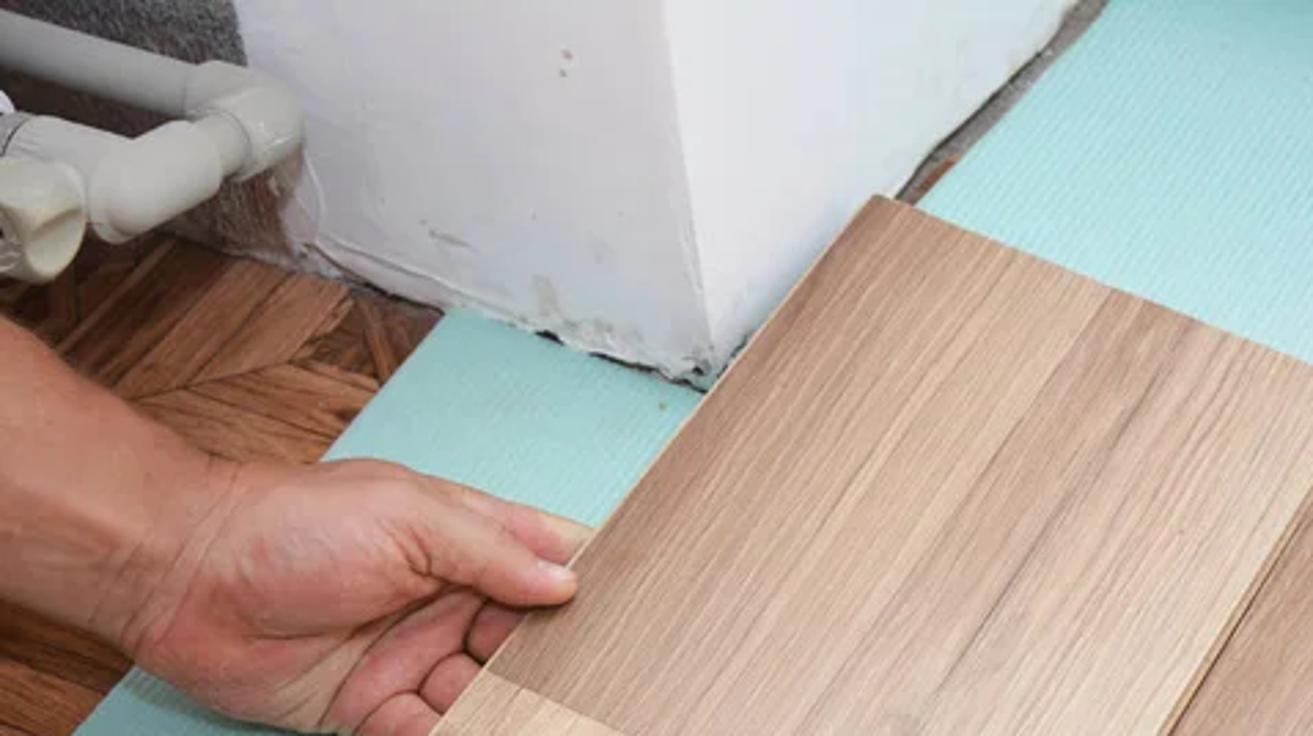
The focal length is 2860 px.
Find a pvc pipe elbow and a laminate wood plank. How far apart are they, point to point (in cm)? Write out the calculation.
Pvc pipe elbow: pixel (152, 179), depth ~ 110.1 cm
Laminate wood plank: pixel (891, 646), depth ~ 100.3 cm
Gap in the image plane ~ 33.2 cm
Depth gap = 110.1 - 100.3 = 9.8 cm
Total distance = sqrt(gap in the image plane**2 + depth gap**2) = sqrt(33.2**2 + 9.8**2) = 34.6 cm
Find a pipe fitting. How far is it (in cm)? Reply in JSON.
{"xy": [256, 124], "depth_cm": 111.6}
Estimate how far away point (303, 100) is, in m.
1.141
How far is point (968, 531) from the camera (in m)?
1.032
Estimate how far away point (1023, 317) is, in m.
1.099
